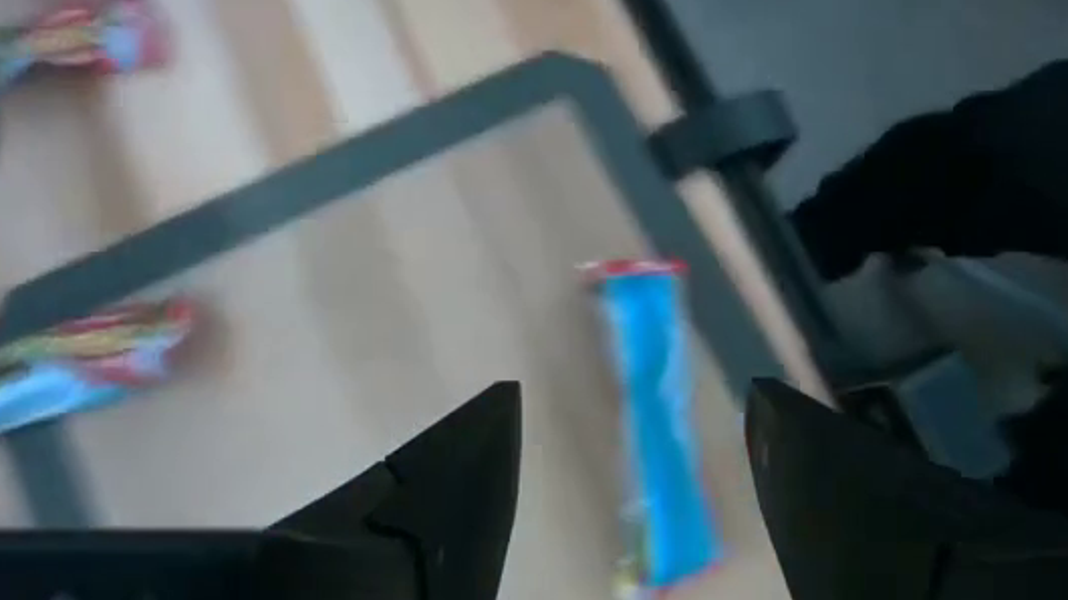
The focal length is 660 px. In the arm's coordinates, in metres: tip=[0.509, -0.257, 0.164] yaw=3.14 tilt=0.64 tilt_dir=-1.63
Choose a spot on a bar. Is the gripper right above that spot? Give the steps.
Bar: at (657, 423)
Going straight down, the gripper lands at: (591, 460)
Error right in the picture: about 0.024 m
Error up in the picture: about 0.012 m
Picture right, in the arm's axes = (cos(yaw), sin(yaw)) = (cos(3.14), sin(3.14)) = (-1.000, 0.002)
Picture up, in the arm's axes = (-sin(yaw), cos(yaw)) = (-0.002, -1.000)
Move = error right * picture right + error up * picture up = 0.024 * (-1.000, 0.002) + 0.012 * (-0.002, -1.000) = (-0.024, -0.012) m
Goal = tip + move = (0.509, -0.257) + (-0.024, -0.012) = (0.485, -0.269) m
Distance to move = sqrt((-0.024)^2 + (-0.012)^2) = 0.027 m
Lined up (within 0.02 m)? 0.027 >= 0.02, so no
